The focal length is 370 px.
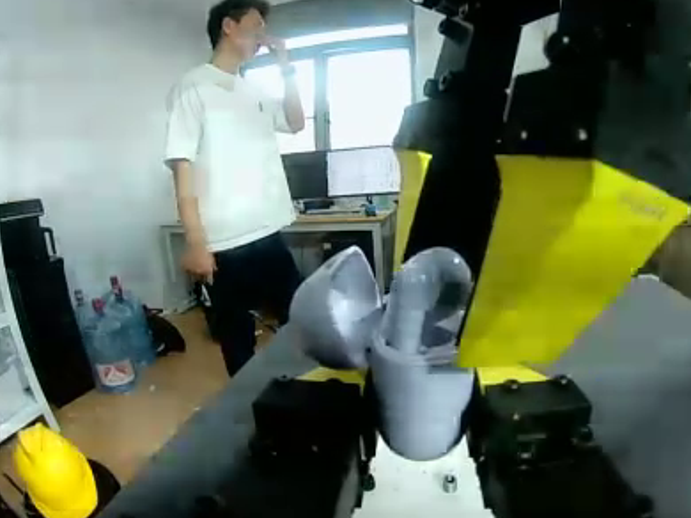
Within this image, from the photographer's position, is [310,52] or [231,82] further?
[310,52]

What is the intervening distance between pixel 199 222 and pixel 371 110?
7.372 feet

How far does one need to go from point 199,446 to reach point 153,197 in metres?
2.677

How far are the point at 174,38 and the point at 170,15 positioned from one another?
211 mm

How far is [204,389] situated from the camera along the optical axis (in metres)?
1.738

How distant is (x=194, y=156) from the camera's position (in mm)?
992

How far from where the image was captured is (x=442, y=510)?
211 mm

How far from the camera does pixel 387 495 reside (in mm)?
234

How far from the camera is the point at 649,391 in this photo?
0.267m

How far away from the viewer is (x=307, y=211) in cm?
250.4

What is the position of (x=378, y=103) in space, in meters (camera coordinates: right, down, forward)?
(0.239, -1.251, 2.833)

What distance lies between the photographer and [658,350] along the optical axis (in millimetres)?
326

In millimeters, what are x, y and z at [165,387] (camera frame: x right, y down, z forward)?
(-965, 689, 1724)

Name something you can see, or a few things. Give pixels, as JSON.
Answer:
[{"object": "open earbud case", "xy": [420, 325]}]

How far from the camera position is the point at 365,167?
2541 millimetres

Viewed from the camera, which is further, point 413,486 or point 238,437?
point 238,437

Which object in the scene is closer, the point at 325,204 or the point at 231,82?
the point at 231,82

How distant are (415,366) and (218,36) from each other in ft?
4.159
